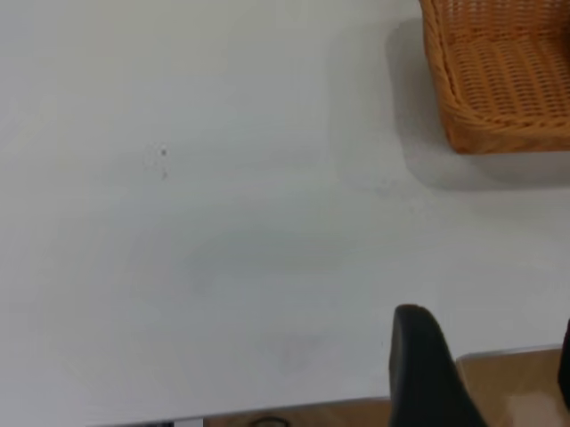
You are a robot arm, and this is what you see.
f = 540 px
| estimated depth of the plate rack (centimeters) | Not in frame. |
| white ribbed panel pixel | Not in the image. |
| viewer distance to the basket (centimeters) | 50.5 |
